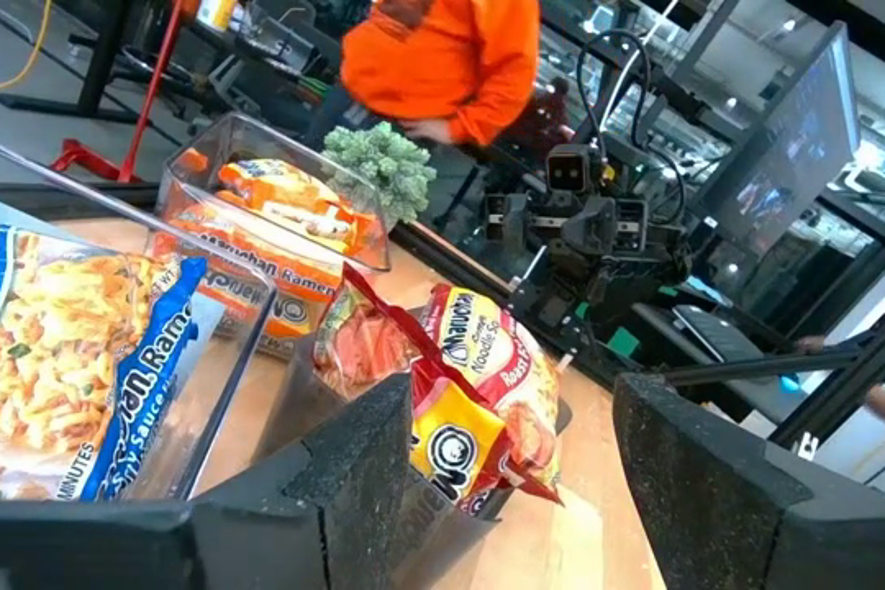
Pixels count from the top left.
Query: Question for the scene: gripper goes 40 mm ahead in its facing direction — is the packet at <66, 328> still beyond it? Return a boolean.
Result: True
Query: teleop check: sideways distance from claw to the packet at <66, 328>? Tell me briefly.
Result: My estimate is 132 mm left.
